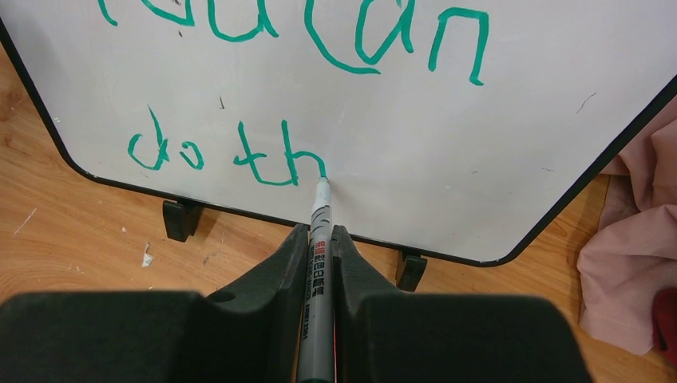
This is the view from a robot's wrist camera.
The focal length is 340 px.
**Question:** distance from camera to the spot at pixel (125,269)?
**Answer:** Approx. 24.1 cm.

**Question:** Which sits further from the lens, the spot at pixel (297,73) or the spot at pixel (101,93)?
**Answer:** The spot at pixel (101,93).

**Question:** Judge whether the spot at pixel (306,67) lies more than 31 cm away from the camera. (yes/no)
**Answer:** No.

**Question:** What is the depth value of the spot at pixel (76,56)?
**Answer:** Approx. 16.9 cm.

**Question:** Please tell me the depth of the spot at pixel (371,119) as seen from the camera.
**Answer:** Approx. 16.4 cm.

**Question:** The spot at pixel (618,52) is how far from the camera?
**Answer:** Approx. 12.8 cm.

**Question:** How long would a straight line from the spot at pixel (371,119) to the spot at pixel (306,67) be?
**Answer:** Approx. 3.9 cm.

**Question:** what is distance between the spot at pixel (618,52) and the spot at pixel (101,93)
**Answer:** Approx. 23.8 cm.

